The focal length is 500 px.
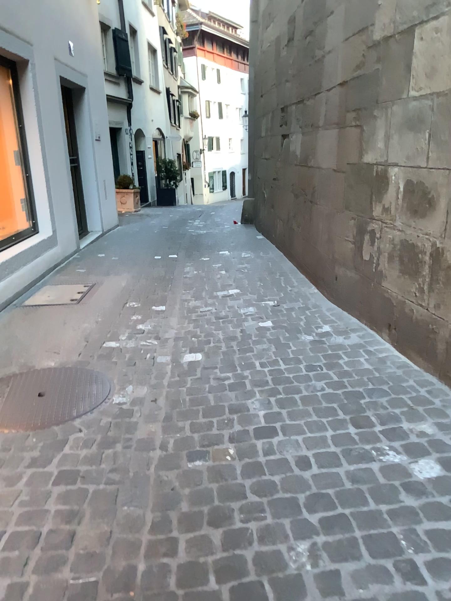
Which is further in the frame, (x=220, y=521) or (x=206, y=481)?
(x=206, y=481)

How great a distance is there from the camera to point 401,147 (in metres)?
2.74

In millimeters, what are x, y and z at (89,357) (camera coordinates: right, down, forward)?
(-830, 387, 3086)

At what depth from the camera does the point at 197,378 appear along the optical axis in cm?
274

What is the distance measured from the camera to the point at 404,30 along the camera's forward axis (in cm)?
267

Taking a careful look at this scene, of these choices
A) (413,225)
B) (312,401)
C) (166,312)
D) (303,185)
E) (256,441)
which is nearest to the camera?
(256,441)

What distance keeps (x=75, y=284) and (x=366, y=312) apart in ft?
8.85

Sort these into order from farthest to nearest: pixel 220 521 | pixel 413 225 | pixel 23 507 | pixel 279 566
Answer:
pixel 413 225 → pixel 23 507 → pixel 220 521 → pixel 279 566

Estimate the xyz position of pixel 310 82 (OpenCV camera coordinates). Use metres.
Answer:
(0.75, -1.85, 4.39)

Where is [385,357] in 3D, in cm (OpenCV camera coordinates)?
(89, 35, 279)

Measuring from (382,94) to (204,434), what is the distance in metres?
2.17

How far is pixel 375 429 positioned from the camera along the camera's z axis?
2111mm

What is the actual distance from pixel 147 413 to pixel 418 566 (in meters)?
1.35

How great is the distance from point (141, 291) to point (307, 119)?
2.13 metres

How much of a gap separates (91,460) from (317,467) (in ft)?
2.96

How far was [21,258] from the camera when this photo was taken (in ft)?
14.6

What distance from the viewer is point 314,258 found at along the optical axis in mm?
4375

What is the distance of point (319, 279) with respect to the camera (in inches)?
167

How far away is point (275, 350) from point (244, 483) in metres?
1.24

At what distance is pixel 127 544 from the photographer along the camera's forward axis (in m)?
1.60

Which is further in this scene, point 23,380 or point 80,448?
point 23,380

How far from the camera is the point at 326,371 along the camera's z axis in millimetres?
2682
